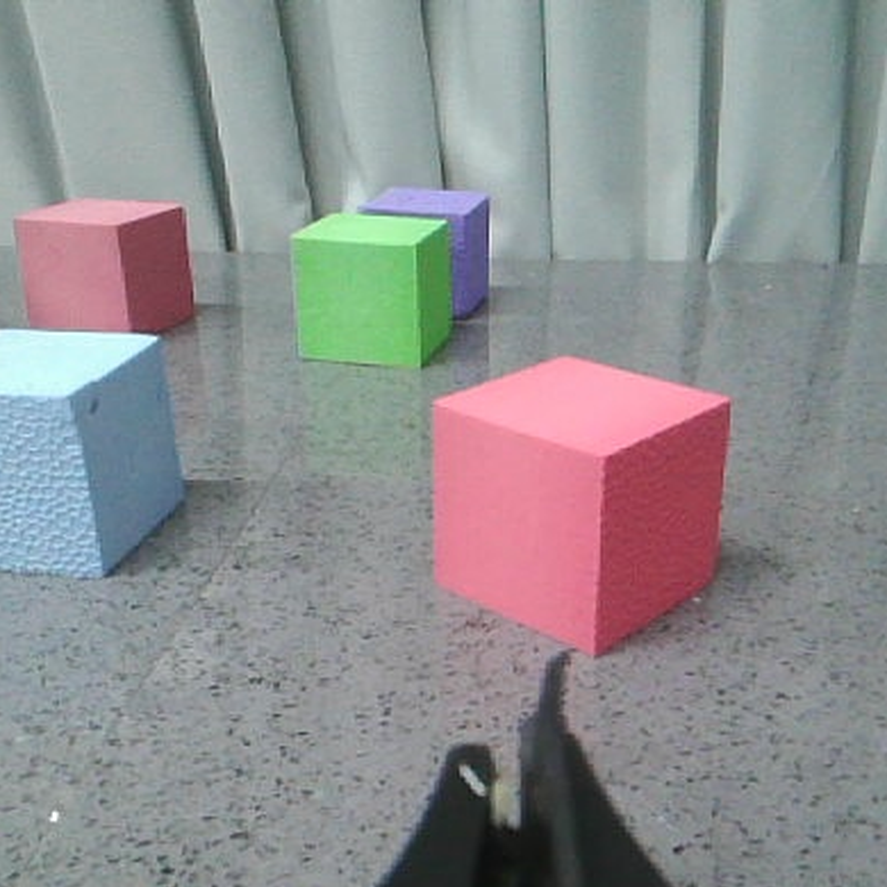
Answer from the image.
Relative to the end effector, the red cube falls on the right.
